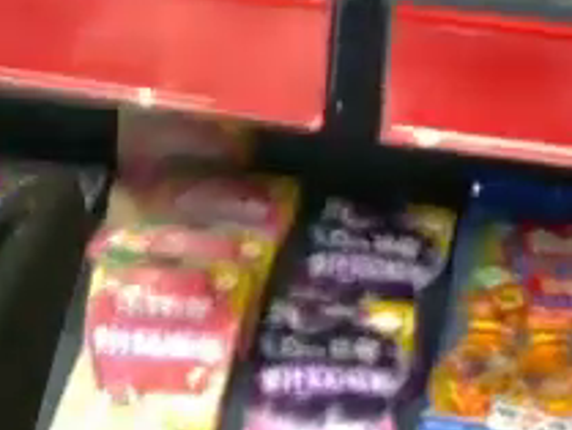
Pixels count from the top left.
Question: Estimate how far from the lens the surface at 171,56 is. I need it in mm. Leave out the unit.
Answer: 278

Question: What's the distance to the surface at 212,253 from the camera position in mm? Leave out the unit.
Answer: 673

Question: What distance separates the surface at 477,234 from the camera in mm? Leave out the unit.
Answer: 666

Question: Let me know the depth of the surface at 562,428. I need it in mm. Leave out the unit.
Answer: 570

Question: The surface at 58,53 is it farther from camera than the surface at 94,310? (Y/N)
Answer: N

